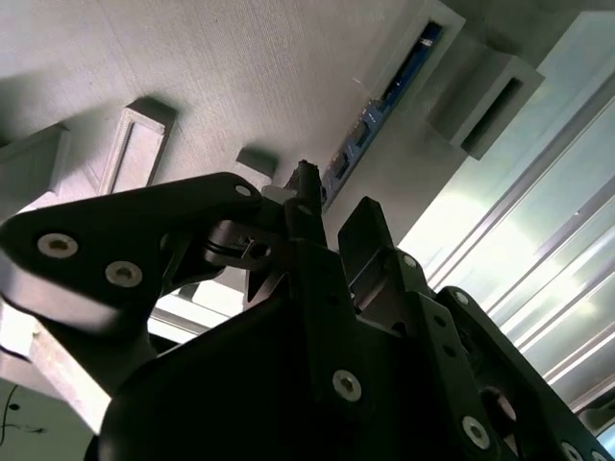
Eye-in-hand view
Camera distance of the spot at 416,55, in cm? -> The spot at 416,55 sits 13 cm from the camera.
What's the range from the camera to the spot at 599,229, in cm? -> The z-distance from the camera to the spot at 599,229 is 19 cm.
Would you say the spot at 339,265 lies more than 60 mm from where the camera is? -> yes
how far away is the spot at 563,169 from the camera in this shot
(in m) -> The estimated depth of the spot at 563,169 from the camera is 0.18 m.
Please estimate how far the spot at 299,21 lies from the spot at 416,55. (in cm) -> The distance separating the spot at 299,21 and the spot at 416,55 is roughly 5 cm.
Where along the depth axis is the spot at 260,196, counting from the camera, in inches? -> The spot at 260,196 is at a depth of 5 in.
